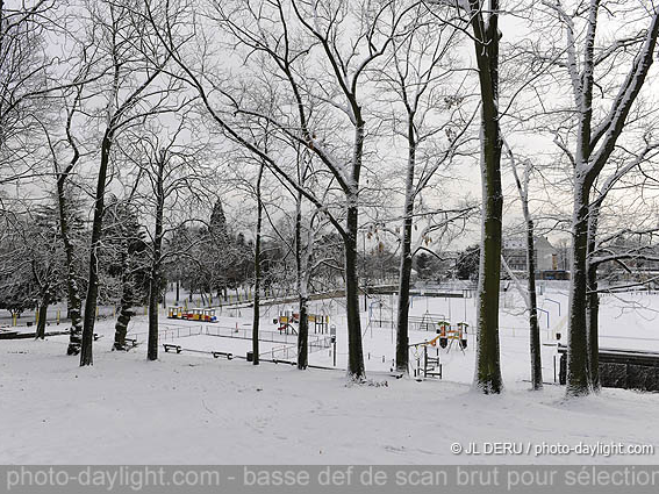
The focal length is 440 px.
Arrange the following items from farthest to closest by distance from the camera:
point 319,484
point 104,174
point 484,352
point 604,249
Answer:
point 104,174
point 604,249
point 484,352
point 319,484

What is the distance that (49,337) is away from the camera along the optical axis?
27819 mm

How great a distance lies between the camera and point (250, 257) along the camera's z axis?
18898mm

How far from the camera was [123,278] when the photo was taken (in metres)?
19.8

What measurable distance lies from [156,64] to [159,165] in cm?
705

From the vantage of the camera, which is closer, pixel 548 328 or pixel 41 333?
pixel 41 333

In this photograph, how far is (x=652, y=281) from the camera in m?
9.95

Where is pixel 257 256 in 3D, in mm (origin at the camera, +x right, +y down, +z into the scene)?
(-2947, 379, 17997)

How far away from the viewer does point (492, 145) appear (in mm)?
8460

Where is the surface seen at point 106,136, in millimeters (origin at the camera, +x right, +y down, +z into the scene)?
(-7067, -3496, 13892)

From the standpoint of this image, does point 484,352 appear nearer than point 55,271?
Yes

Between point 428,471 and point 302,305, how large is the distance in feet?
37.7

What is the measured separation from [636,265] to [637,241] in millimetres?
1980

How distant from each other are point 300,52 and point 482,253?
785cm

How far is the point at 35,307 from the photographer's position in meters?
39.9

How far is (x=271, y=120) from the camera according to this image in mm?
10921

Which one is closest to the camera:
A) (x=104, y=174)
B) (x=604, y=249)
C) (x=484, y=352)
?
(x=484, y=352)

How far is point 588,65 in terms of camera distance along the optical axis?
9332 mm

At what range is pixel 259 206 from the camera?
17998 mm

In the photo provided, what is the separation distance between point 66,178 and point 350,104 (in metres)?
10.9

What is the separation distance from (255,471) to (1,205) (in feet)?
36.2

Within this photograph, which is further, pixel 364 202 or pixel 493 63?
pixel 364 202

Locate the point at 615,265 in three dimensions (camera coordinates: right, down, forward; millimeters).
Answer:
(8339, 542, 12984)
